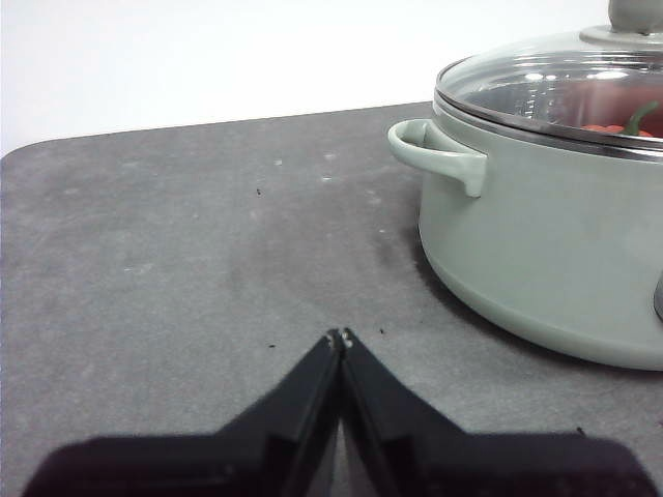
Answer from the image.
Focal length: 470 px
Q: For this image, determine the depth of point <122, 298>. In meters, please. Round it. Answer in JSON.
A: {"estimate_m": 0.36}
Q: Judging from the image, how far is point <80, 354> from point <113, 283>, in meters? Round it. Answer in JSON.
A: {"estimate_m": 0.08}
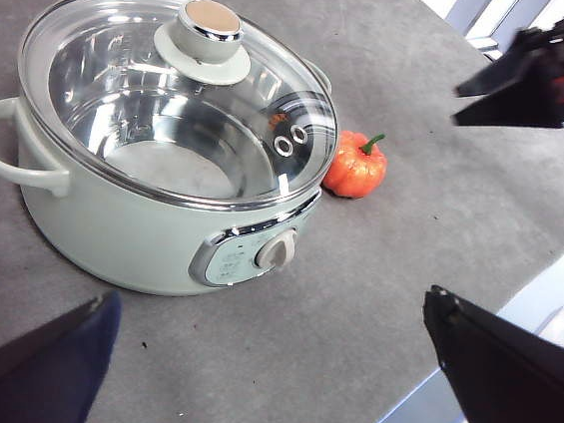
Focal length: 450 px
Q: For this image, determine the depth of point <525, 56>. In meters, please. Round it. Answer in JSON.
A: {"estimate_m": 0.41}
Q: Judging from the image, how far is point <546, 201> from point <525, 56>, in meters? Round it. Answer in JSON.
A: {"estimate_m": 0.37}
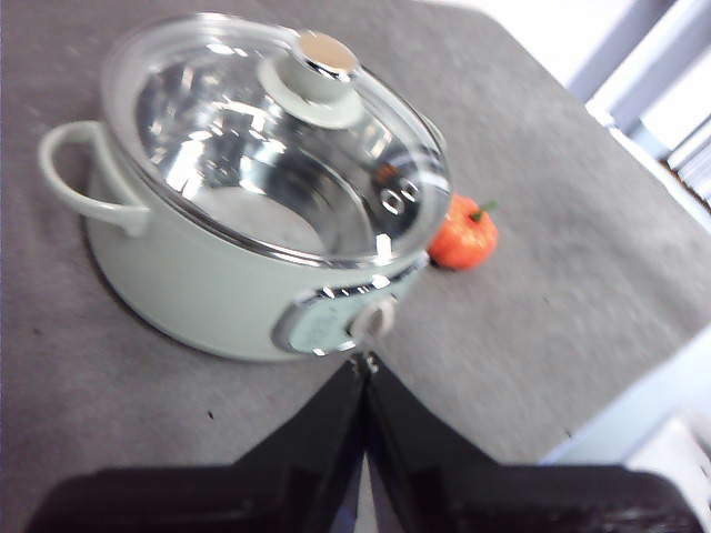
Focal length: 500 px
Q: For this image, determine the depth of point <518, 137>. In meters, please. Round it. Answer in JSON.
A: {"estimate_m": 0.81}
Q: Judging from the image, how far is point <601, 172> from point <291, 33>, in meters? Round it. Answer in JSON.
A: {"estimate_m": 0.64}
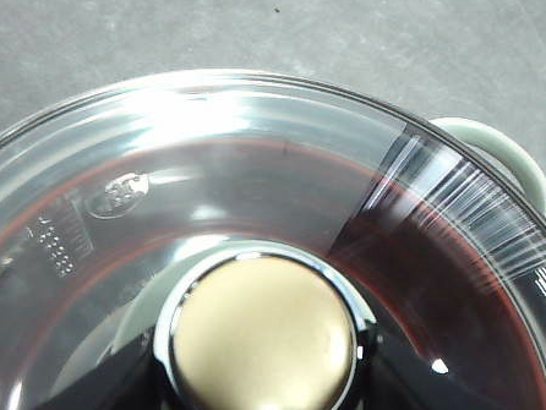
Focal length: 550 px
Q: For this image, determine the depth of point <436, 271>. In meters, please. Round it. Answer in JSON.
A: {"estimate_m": 0.22}
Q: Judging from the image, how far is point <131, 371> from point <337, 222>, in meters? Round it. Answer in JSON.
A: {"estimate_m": 0.15}
